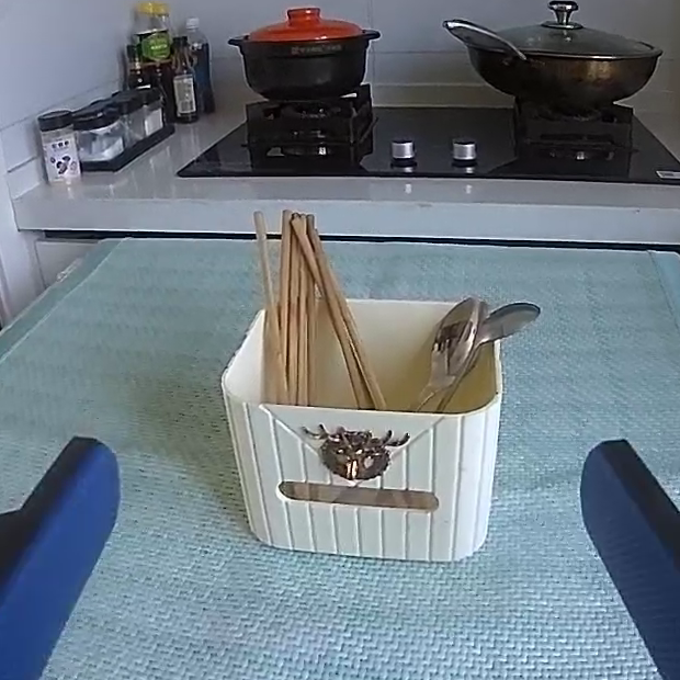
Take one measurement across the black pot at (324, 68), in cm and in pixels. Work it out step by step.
True size ≈ 19.8 cm
Edge pixels: (245, 70), (366, 64)
Apparent size = √((366 - 245)² + (70 - 64)²) = 121 px
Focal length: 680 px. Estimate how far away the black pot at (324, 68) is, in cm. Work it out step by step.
Distance from the camera = focal length · true size / apparent size = 680 · 19.8 / 121 = 111.3 cm
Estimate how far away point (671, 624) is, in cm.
8.0
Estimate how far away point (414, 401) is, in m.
0.475
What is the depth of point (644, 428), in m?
0.500
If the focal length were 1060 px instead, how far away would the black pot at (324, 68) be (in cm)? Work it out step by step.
Distance from the camera = focal length · true size / apparent size = 1060 · 19.8 / 121 = 173.5 cm
